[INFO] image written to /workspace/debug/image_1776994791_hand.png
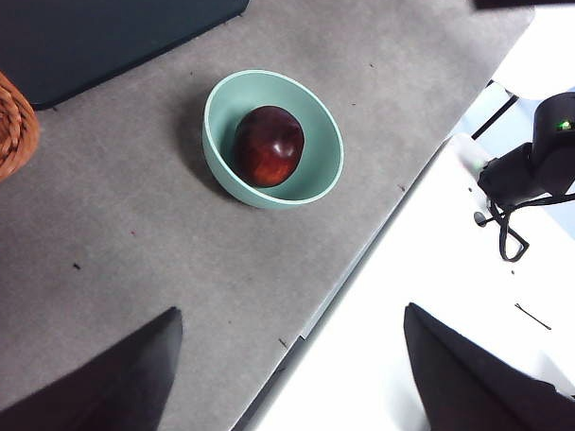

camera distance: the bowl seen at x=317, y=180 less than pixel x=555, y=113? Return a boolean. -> True
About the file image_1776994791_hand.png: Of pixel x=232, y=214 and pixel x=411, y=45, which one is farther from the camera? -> Pixel x=411, y=45
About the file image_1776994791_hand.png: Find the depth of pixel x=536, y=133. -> 450 mm
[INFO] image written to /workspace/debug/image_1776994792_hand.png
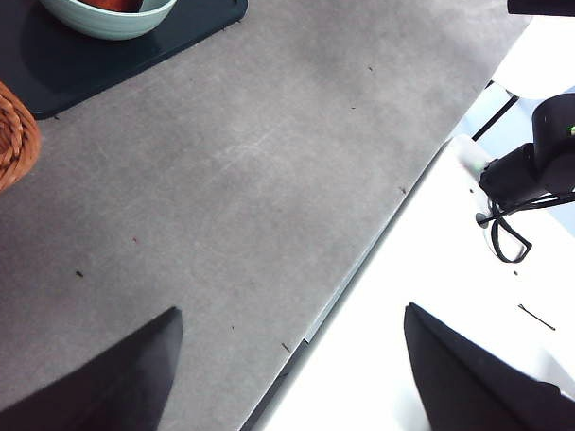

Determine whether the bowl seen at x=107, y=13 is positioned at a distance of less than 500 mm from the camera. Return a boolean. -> True
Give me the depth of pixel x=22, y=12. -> 344 mm
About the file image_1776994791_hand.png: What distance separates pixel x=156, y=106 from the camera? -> 365 mm
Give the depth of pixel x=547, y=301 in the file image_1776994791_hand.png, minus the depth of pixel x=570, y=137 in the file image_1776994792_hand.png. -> 98 mm
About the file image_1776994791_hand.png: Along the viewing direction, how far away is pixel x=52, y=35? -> 341 mm
